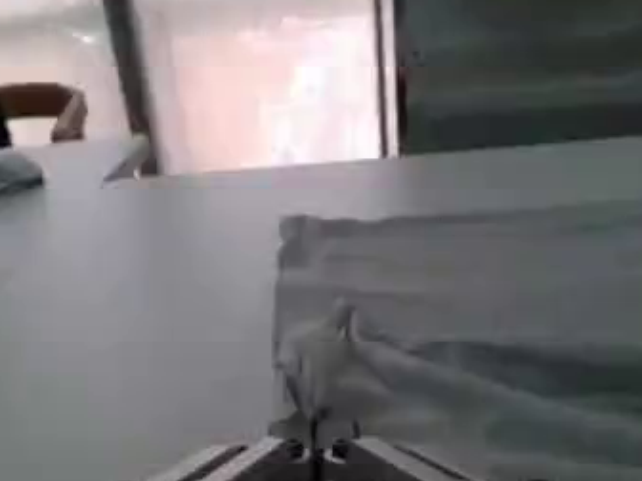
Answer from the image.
Does point column 453, row 291 lie beyond 24 centimeters of the camera? Yes
Is the camera closer to point column 549, row 224 than to point column 65, row 195? Yes
Order point column 264, row 422 and point column 119, row 285 by distance to the camera: which is closest? Point column 264, row 422
For the log: distance between point column 65, row 195 and point column 119, row 285? 25.4 centimeters
What's the length of the vector from point column 264, row 422 to point column 631, row 405? 15.8 centimeters
I want the one farther from the camera, point column 488, row 170 or point column 631, row 405. Point column 488, row 170
How far is it from point column 488, row 170 over to point column 549, row 224? 14.4 centimeters
